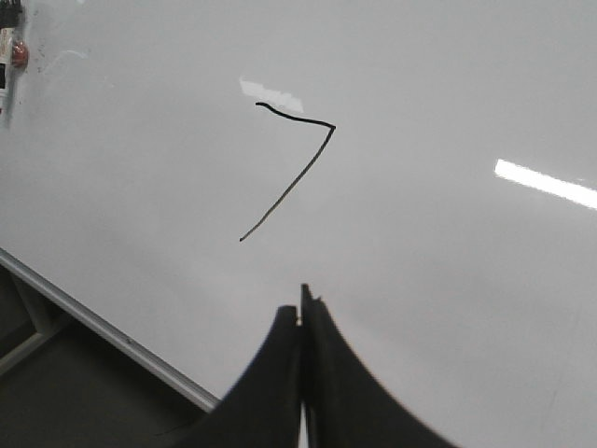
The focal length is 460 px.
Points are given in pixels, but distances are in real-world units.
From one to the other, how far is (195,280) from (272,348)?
1.195 feet

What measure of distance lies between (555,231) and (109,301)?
1.390ft

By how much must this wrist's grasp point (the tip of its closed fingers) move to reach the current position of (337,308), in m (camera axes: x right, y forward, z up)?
(0.031, 0.258, -0.046)

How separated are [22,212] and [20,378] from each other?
2.638 ft

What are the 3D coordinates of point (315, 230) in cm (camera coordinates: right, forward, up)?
(1.7, 38.5, -1.4)

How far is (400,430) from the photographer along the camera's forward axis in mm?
64

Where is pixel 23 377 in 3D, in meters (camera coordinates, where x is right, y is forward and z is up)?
(-0.672, 1.146, -0.406)

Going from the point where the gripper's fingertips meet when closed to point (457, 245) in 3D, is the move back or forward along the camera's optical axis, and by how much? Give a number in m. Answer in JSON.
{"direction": "forward", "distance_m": 0.221}

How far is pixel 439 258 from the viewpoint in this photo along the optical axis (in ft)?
1.124

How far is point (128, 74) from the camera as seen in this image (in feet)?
1.553

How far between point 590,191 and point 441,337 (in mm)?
141

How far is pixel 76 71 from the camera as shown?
50.5cm

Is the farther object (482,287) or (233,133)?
(233,133)

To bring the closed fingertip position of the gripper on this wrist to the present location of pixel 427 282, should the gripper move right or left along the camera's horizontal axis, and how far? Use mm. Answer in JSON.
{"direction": "right", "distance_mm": 96}

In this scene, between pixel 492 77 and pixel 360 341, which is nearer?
pixel 492 77

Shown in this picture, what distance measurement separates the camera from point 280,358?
0.085 m

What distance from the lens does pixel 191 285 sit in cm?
44.2

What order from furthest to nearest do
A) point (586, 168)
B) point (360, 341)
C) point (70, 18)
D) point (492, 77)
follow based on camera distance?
point (70, 18) → point (360, 341) → point (492, 77) → point (586, 168)

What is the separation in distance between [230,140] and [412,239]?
187 millimetres

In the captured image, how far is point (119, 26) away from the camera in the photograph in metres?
0.476

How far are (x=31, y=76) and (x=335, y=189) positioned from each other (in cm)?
39.8

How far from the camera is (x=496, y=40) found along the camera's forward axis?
32.7 centimetres

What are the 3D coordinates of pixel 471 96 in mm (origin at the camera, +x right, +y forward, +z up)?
(127, 335, 84)

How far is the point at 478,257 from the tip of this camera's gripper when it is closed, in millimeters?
250

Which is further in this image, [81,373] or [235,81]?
[81,373]

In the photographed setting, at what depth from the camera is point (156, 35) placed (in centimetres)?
45.6

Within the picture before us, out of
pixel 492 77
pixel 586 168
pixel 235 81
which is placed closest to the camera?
pixel 586 168
